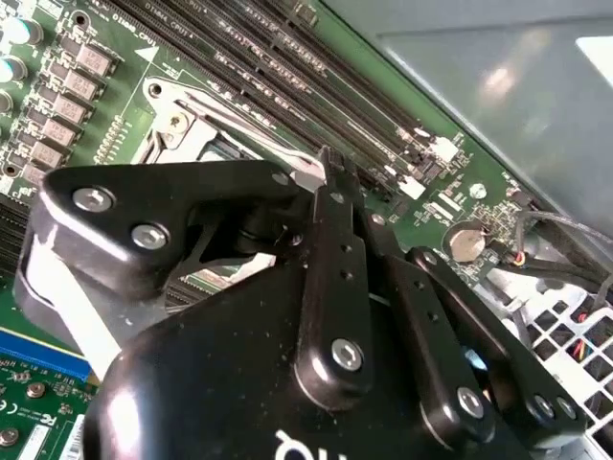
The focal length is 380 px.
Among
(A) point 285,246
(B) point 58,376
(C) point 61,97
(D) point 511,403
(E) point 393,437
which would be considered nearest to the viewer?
(E) point 393,437

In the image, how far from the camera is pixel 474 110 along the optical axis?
144 millimetres

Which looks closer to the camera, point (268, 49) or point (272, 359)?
point (272, 359)

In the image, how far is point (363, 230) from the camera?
0.12 metres

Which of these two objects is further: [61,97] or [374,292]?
[61,97]

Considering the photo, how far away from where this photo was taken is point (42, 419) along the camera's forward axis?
168 millimetres

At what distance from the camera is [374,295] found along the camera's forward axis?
100 mm

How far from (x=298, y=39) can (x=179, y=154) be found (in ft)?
0.22

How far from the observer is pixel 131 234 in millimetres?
73

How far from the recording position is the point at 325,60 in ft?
0.50

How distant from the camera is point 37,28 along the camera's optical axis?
0.13 metres

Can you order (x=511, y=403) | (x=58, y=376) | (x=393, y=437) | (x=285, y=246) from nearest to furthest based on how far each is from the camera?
(x=393, y=437)
(x=511, y=403)
(x=285, y=246)
(x=58, y=376)

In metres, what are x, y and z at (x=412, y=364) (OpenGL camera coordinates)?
(0.023, -0.029, -0.081)

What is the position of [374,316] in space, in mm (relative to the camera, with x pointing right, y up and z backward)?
(17, -21, -92)

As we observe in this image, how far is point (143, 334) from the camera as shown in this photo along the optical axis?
6.2cm

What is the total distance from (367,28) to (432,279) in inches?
3.73

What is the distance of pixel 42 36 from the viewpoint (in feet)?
0.45

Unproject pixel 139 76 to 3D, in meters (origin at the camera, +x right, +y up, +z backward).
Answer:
(-0.064, 0.059, -0.147)

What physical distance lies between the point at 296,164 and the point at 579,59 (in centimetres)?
11.5

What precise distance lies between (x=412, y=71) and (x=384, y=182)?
4.8 cm

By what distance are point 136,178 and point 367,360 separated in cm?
6.3

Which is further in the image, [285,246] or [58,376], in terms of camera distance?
[58,376]

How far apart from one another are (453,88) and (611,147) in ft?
0.20
